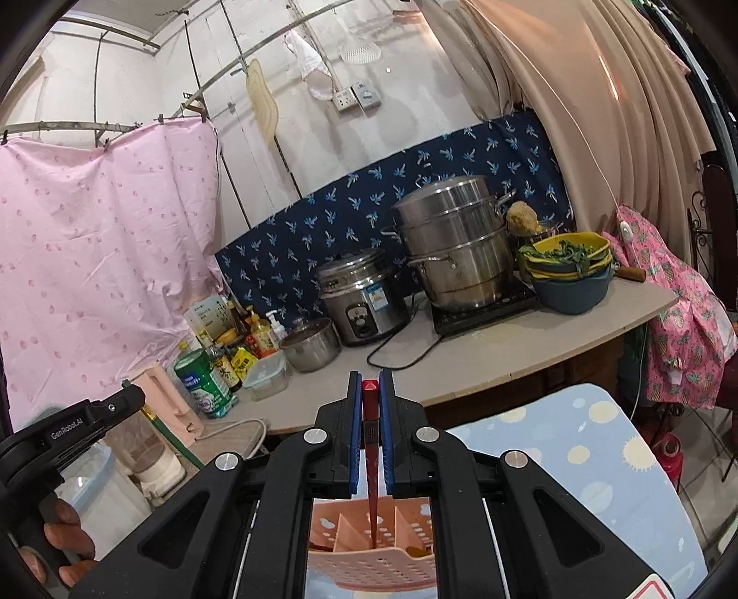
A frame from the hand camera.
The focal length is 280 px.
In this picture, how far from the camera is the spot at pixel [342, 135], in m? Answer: About 1.004 m.
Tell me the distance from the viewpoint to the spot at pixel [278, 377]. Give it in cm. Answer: About 78.5 cm.
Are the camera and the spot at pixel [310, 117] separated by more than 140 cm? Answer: Nope.
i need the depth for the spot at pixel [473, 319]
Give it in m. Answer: About 0.687 m.
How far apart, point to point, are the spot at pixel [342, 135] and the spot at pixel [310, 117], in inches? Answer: About 6.7 in.
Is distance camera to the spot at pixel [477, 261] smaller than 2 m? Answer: Yep.
